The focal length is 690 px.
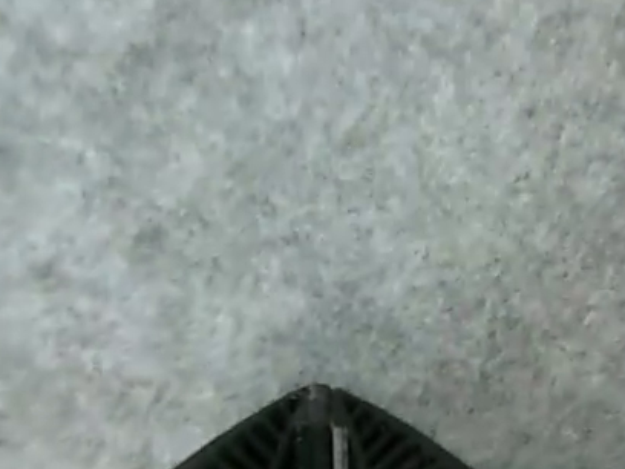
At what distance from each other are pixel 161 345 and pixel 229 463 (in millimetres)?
25

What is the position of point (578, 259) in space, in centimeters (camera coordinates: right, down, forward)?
(4.6, 0.4, 11.9)

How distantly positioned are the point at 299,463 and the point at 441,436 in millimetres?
27

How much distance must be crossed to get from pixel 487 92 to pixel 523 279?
1.28 inches

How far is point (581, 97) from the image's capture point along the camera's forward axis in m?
0.118

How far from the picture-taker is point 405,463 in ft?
0.327

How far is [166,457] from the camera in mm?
118

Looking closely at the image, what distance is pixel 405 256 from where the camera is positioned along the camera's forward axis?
0.388ft

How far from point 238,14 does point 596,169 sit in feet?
0.214

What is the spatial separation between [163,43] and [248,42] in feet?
0.044

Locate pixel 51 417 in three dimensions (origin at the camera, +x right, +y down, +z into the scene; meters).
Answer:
(-0.043, 0.030, 0.117)

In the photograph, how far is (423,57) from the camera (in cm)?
11.6

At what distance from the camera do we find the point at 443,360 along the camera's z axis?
11.9cm

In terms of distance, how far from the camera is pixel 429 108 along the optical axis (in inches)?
4.60

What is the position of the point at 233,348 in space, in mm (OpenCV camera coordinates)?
(-13, 19, 118)

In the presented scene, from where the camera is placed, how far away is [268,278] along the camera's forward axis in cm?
11.7

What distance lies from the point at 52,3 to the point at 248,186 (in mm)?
41

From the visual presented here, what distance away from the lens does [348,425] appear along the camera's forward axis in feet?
0.357
